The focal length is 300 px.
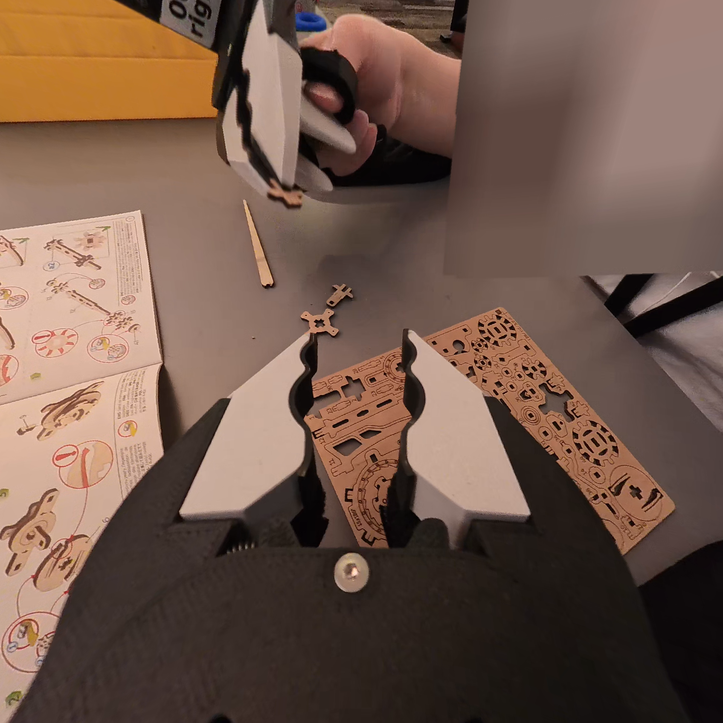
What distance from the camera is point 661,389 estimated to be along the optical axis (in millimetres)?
225

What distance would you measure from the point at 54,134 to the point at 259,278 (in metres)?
0.27

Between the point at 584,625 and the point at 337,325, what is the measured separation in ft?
0.64

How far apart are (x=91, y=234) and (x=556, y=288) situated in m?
0.38

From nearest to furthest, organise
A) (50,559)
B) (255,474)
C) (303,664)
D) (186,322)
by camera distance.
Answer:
(303,664) < (255,474) < (50,559) < (186,322)

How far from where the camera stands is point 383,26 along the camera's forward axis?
0.646 ft

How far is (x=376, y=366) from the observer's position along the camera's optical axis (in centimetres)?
20.7

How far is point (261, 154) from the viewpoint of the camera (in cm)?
12.8

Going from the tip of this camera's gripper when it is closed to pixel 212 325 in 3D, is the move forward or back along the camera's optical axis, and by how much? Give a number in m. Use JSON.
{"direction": "forward", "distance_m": 0.058}

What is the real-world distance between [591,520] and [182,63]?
448 millimetres

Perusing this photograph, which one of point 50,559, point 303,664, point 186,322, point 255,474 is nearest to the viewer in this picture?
point 303,664

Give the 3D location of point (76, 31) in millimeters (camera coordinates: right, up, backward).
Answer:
(-239, 276, -254)

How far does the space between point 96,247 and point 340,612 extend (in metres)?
0.30

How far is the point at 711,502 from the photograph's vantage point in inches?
7.39

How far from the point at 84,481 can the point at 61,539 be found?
2.4 centimetres

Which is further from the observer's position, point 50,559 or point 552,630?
point 50,559

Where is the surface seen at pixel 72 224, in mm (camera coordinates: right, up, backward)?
(-228, 109, -240)

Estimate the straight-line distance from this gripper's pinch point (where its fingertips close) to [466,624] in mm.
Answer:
121

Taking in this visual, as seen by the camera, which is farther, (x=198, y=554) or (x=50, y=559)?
(x=50, y=559)

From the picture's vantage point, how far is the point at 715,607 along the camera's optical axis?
0.479 feet

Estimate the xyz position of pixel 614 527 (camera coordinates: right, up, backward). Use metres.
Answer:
(0.144, -0.094, -0.172)

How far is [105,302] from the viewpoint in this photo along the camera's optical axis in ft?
0.68

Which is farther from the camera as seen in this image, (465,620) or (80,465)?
(80,465)

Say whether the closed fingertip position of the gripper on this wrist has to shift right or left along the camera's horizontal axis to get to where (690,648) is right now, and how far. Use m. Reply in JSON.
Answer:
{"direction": "right", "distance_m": 0.149}

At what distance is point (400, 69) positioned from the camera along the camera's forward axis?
0.21m

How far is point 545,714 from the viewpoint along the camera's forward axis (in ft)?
0.12

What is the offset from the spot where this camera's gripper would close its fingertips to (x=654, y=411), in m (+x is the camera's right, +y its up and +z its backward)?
(0.209, -0.050, -0.063)
